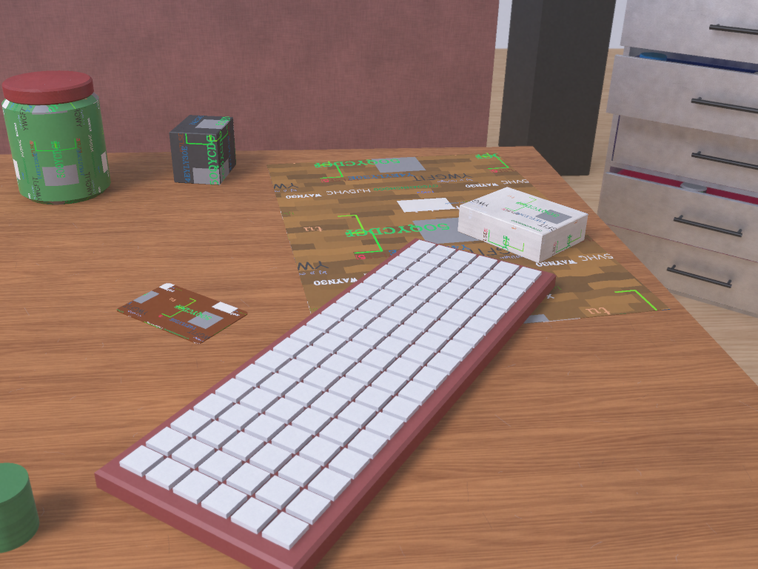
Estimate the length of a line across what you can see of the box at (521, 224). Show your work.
Real span ≈ 11.1 cm
Opposite edges: (461, 204), (577, 243)
Span in the image = sqrt((577 - 461)^2 + (243 - 204)^2) = 122 px
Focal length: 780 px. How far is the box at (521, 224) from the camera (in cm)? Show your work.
Distance = focal length * real span / span in the image = 780 * 11.1 / 122 = 71.0 cm
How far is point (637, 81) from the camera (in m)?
1.872
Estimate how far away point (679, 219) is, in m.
1.978
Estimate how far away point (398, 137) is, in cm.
121.9
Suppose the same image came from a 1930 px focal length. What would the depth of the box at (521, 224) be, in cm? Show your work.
Distance = focal length * real span / span in the image = 1930 * 11.1 / 122 = 175.6 cm
